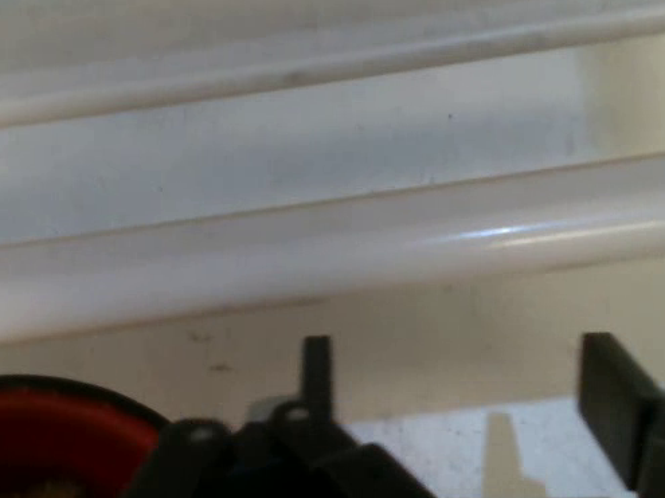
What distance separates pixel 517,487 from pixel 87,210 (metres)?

0.172 metres

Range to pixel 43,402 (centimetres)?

21.3 centimetres

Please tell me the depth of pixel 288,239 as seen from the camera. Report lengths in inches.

6.4 inches

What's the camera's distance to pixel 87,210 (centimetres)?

28.9 centimetres

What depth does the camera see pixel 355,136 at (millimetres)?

296 millimetres

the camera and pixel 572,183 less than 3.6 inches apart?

No

